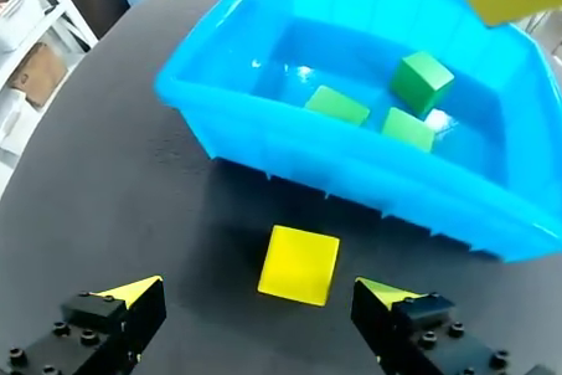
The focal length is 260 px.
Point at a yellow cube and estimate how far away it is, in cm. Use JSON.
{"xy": [302, 256], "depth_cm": 10.7}
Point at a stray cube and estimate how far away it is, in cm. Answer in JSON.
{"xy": [326, 101], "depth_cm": 12.6}
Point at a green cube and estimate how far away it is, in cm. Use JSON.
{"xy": [423, 81], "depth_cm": 12.6}
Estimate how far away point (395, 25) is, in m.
0.16
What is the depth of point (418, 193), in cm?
9.3
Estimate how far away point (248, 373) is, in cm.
11.7
